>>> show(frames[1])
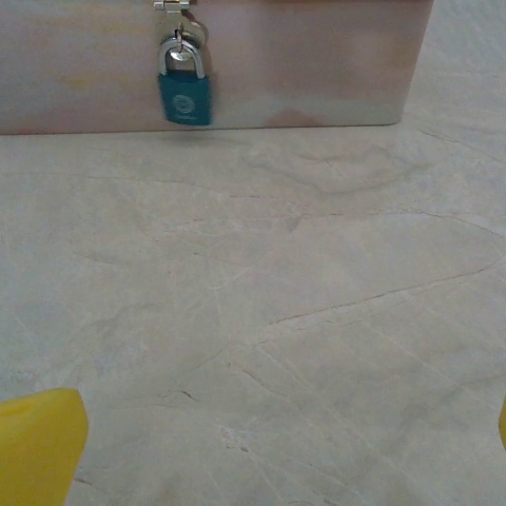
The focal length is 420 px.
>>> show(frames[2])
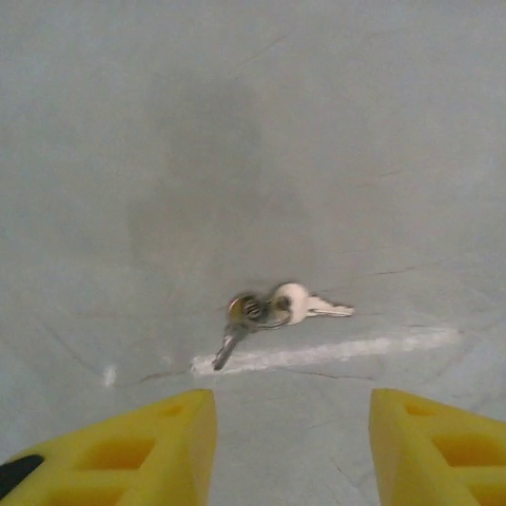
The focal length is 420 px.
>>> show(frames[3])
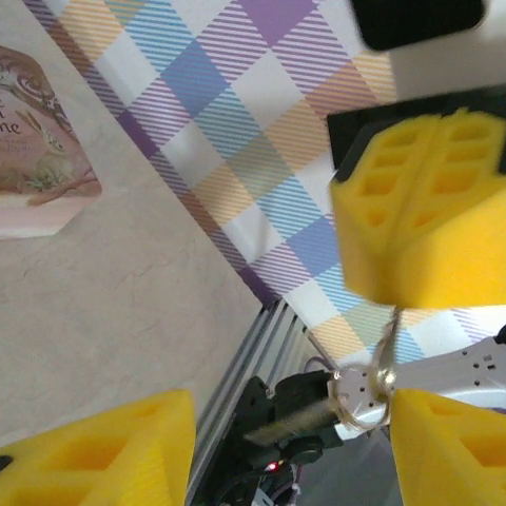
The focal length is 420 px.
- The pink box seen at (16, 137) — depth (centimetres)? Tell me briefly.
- Approximately 37.5cm.
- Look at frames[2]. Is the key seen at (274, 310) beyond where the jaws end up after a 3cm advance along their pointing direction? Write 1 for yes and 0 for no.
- 1
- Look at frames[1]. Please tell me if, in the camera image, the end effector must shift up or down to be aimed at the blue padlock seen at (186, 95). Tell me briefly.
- Direction: up.
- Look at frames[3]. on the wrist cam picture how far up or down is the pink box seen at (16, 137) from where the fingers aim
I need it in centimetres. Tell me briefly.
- Just 0.4cm up.
